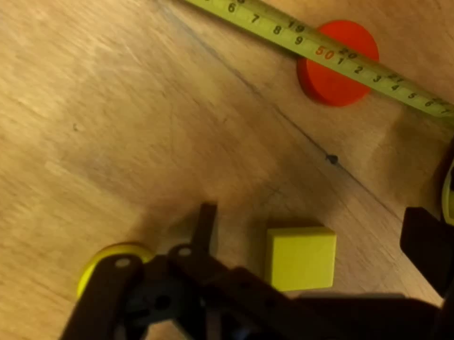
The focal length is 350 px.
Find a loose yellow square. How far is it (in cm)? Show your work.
Position in the image: (303, 259)
Edges: (300, 290), (301, 218)
Size in pixels = √((301 - 300)² + (290 - 218)²) = 72 px
True size ≈ 3.4 cm
Depth = focal length × true size / size in pixels = 350 × 3.4 / 72 = 16.5 cm
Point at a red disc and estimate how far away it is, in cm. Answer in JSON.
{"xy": [337, 85], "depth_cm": 15.3}
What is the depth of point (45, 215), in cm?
14.2
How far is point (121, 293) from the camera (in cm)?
9.4
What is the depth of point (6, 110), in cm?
13.3
